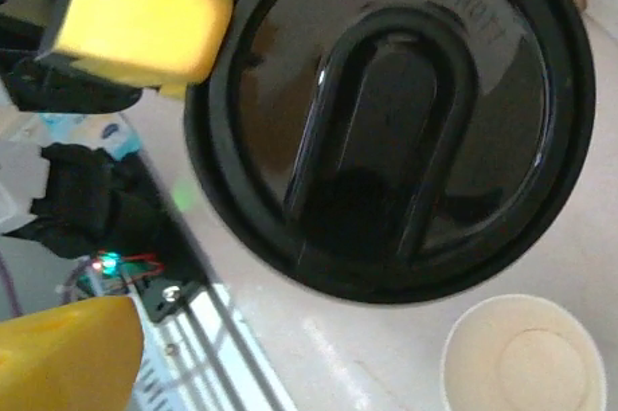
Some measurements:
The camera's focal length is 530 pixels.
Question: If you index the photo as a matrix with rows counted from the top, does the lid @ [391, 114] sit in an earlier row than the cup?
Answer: yes

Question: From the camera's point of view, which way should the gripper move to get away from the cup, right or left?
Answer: left

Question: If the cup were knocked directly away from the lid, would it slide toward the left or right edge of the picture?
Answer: right

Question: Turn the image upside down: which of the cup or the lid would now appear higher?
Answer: the cup

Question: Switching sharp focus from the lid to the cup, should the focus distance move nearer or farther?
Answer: farther

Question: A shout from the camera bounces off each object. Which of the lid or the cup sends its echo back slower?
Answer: the cup

